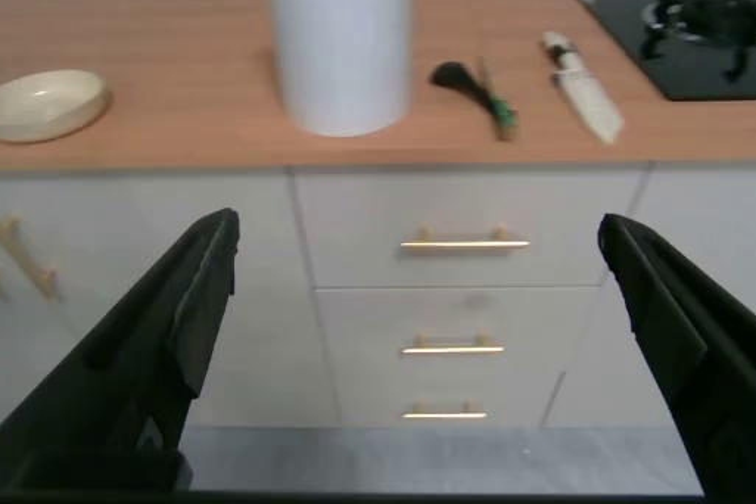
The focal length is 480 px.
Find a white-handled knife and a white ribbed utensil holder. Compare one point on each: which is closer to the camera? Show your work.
White-handled knife: pixel (582, 87), depth ≈ 55.0 cm
White ribbed utensil holder: pixel (338, 50), depth ≈ 45.7 cm
Compare the depths: 45.7 < 55.0
Closer to the camera: white ribbed utensil holder
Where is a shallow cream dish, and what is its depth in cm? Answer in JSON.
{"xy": [39, 105], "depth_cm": 58.2}
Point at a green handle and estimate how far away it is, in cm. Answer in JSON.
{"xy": [504, 114], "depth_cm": 51.8}
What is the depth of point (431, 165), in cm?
52.9
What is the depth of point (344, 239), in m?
0.612
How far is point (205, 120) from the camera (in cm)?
55.5
